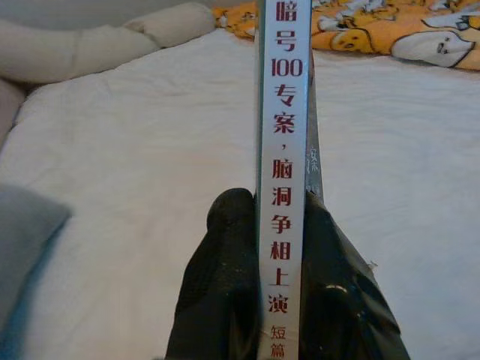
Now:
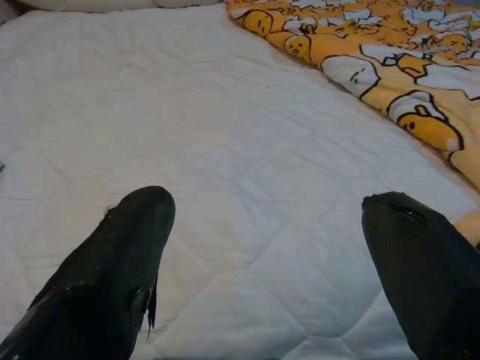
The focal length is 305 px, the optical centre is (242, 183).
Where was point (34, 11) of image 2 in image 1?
[43, 87]
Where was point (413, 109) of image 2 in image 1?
out of view
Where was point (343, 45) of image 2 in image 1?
[403, 25]
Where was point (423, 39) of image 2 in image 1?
[445, 1]
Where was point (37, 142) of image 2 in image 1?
[192, 205]
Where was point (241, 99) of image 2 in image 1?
[342, 102]
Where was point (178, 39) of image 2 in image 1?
[217, 68]
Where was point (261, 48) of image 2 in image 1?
hidden
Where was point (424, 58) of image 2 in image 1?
out of view
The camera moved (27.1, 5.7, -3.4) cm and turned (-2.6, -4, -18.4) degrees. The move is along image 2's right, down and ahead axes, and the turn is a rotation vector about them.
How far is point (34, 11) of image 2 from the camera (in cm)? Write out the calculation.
Match in image 1: (43, 87)
Lens distortion: small
Corrected for the turn = (43, 87) rotated by (2.6, 4, 18.4) degrees = (109, 22)
Parallax in x = 109 - 34 = 75 px
Pixels from centre = 109 - 242 = -133 px
Depth = (focal length × move right - pixels from centre × move ahead) / parallax = (305 × 27.1 - (-133) × (-3.4)) / 75 = (8265.5 - 452.2) / 75 = 7813.3 / 75 = 104.2 cm
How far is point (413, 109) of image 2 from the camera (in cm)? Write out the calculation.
Match in image 1: out of view, so can't triangulate
Estimated depth ≈ 47.4 cm
